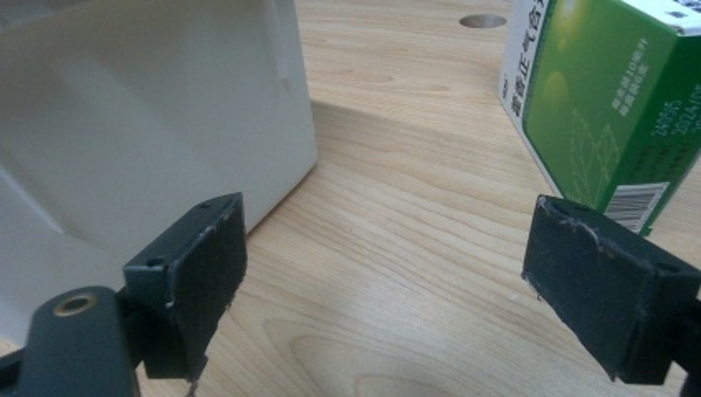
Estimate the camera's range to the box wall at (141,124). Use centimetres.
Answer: 11.7
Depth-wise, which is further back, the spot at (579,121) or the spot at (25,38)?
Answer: spot at (579,121)
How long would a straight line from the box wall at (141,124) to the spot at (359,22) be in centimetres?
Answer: 37.6
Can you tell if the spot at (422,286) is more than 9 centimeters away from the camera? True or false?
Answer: True.
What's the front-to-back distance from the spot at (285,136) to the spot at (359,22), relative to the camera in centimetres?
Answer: 24.8
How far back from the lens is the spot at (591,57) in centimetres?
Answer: 14.6
